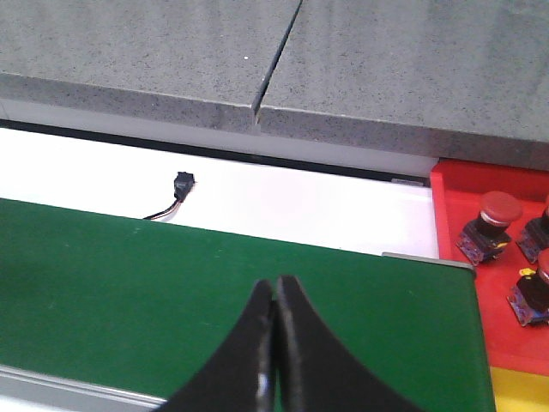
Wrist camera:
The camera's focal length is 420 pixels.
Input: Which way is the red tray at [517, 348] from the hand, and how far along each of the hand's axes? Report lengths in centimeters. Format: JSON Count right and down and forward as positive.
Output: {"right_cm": 21.6, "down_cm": 19.1, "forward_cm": 21.4}
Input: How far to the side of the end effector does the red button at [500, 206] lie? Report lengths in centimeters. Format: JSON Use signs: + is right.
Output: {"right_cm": 20.9}
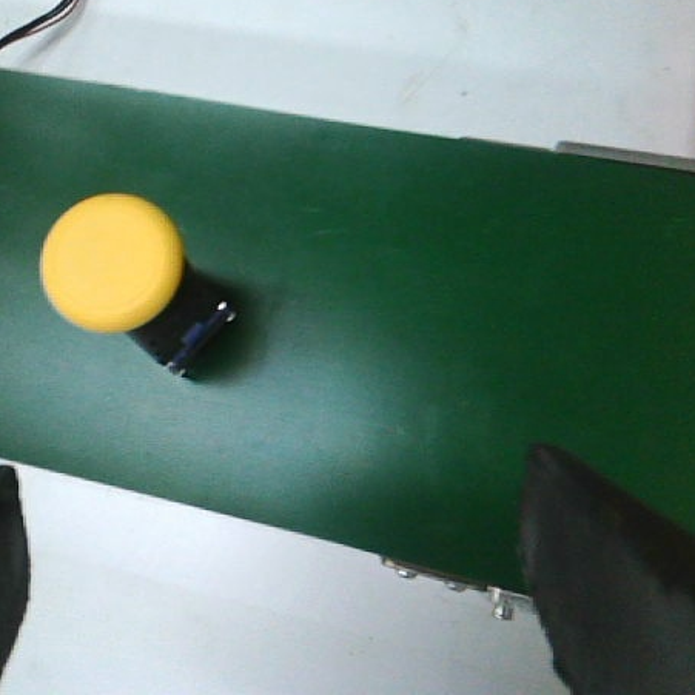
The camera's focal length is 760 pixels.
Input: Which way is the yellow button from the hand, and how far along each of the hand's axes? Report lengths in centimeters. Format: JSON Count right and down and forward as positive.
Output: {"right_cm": -4.1, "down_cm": -1.9, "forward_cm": 8.3}
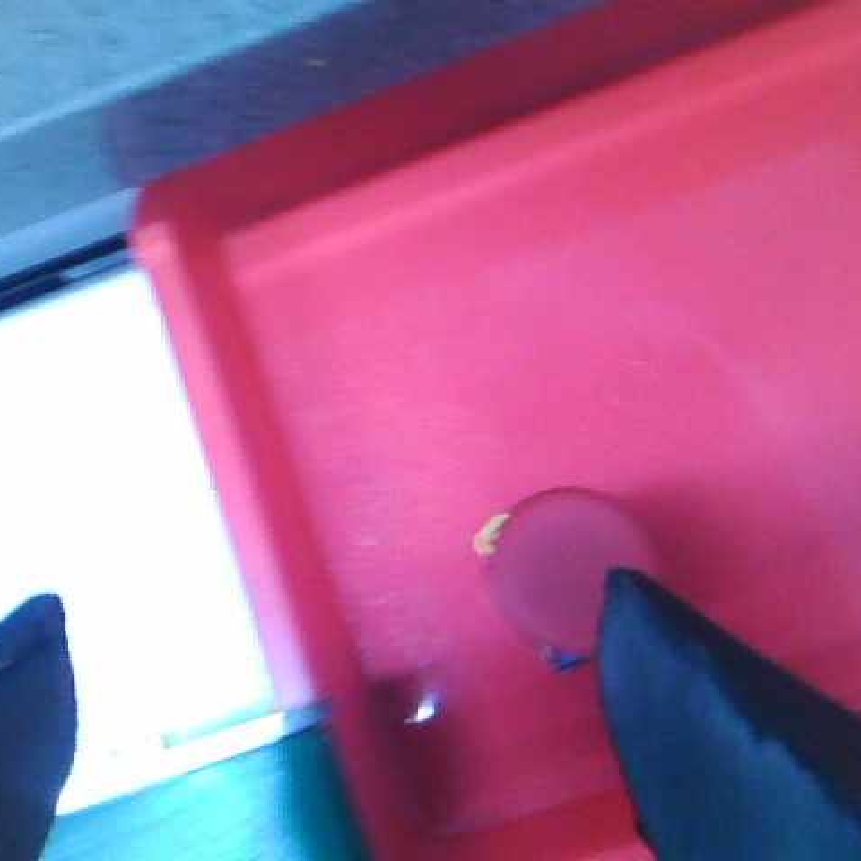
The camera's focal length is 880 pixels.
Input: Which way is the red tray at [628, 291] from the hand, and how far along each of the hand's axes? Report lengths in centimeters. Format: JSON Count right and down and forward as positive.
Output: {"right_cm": 9.5, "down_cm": -0.5, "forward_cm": 19.0}
